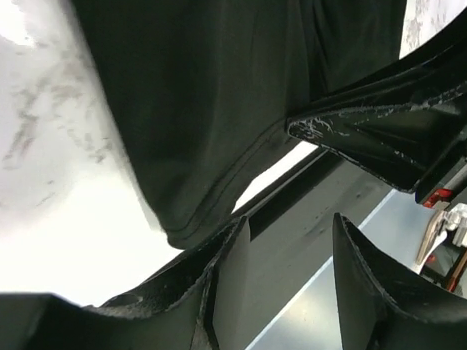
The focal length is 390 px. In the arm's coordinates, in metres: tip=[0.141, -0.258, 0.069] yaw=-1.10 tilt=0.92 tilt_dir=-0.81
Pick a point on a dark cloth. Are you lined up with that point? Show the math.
Dark cloth: pixel (217, 32)
Where the gripper would land if lowered vertically: (194, 171)
Gap right in the picture ≈ 0.020 m
Gap up in the picture ≈ 0.057 m
Picture right, in the arm's axes = (cos(yaw), sin(yaw)) = (cos(-1.10), sin(-1.10)) = (0.454, -0.891)
Picture up, in the arm's axes = (-sin(yaw), cos(yaw)) = (0.891, 0.454)
Move = gap right · picture right + gap up · picture up = 0.020 · (0.454, -0.891) + 0.057 · (0.891, 0.454) = (0.060, 0.008) m
Target = tip + move = (0.141, -0.258) + (0.060, 0.008) = (0.201, -0.250) m
Distance to move = √(0.060² + 0.008²) = 0.061 m
Lined up (within 0.02 m)? 0.061 ≥ 0.02, so no
